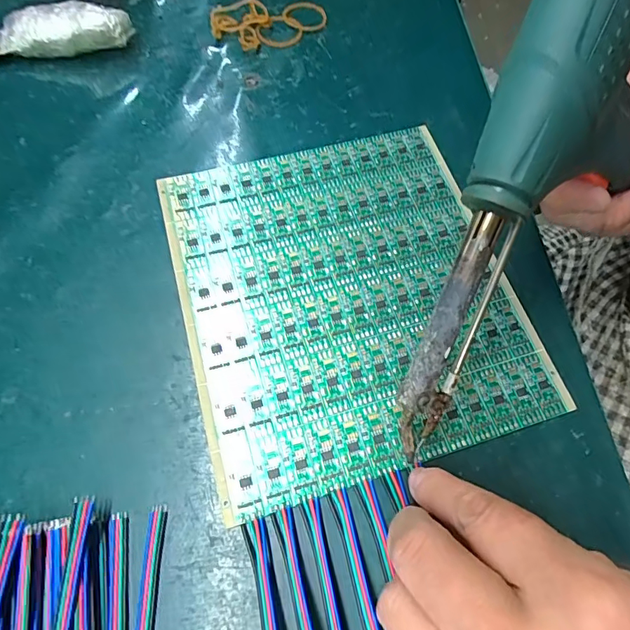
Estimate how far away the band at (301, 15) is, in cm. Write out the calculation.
Edge pixels: (280, 17), (327, 17)
Real size ≈ 3.4 cm
Size in pixels = 327 - 280 = 47 px
Focal length ≈ 460 px
Distance from the camera = focal length · real size / size in pixels = 460 · 3.4 / 47 = 33.3 cm
